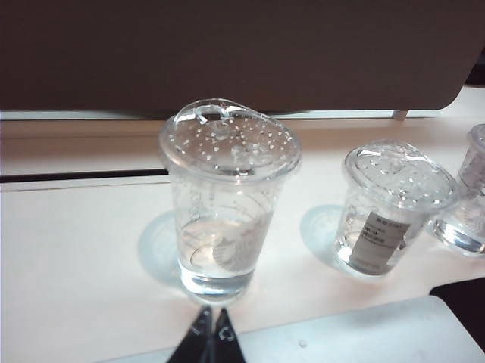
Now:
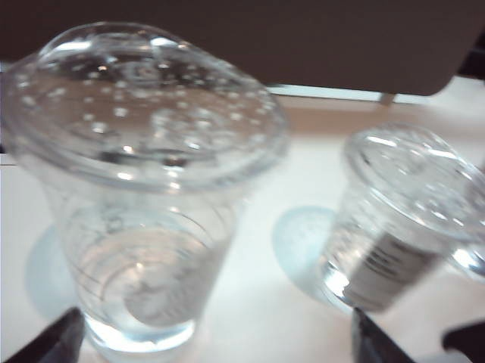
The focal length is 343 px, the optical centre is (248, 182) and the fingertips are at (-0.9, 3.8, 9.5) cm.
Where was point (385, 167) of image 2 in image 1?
[371, 171]
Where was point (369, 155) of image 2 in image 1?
[361, 163]
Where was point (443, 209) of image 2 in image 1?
[410, 195]
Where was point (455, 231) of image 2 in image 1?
[417, 208]
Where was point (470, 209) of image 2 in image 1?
[428, 193]
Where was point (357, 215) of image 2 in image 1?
[355, 205]
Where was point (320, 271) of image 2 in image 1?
[335, 248]
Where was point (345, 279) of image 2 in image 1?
[350, 250]
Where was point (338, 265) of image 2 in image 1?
[346, 242]
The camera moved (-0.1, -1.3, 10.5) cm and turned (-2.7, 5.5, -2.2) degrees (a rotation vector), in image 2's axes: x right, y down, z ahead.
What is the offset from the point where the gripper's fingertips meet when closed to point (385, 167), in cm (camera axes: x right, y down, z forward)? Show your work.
Match in image 1: (371, 171)
Lens distortion: small
With the camera's turn undone = (371, 171) rotated by (2.7, -5.5, 2.2) degrees = (336, 159)
Shift in x = 336 − 385 = -49 px
Pixels from centre = 336 − 248 = 88 px
Depth = (focal length × move right − pixels from centre × move ahead) ÷ shift = (343 × (-0.1) − 88 × 10.5) ÷ (-49) = (-34.3 − 924) ÷ (-49) = -958.3 ÷ (-49) = 19.6 cm
Right of the camera = (x − centre x) × depth ÷ focal length = (385 − 248) × 19.6 ÷ 343 = 7.8 cm
Down from the camera = (y − centre y) × depth ÷ focal length = (167 − 182) × 19.6 ÷ 343 = -0.9 cm
Offset = (right, down, depth) − fingertips = (7.8, -0.9, 19.6) − (-0.9, 3.8, 9.5) = (8.7, -4.7, 10.1) cm
Between the fingers? no
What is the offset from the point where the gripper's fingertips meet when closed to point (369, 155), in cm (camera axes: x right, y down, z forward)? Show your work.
Match in image 1: (361, 163)
Lens distortion: small
With the camera's turn undone = (361, 163) rotated by (2.7, -5.5, 2.2) degrees = (327, 151)
Shift in x = 327 − 369 = -42 px
Pixels from centre = 327 − 248 = 79 px
Depth = (focal length × move right − pixels from centre × move ahead) ÷ shift = (343 × (-0.1) − 79 × 10.5) ÷ (-42) = (-34.3 − 829.5) ÷ (-42) = -863.8 ÷ (-42) = 20.6 cm
Right of the camera = (x − centre x) × depth ÷ focal length = (369 − 248) × 20.6 ÷ 343 = 7.3 cm
Down from the camera = (y − centre y) × depth ÷ focal length = (155 − 182) × 20.6 ÷ 343 = -1.6 cm
Offset = (right, down, depth) − fingertips = (7.3, -1.6, 20.6) − (-0.9, 3.8, 9.5) = (8.2, -5.4, 11.1) cm
Between the fingers? no
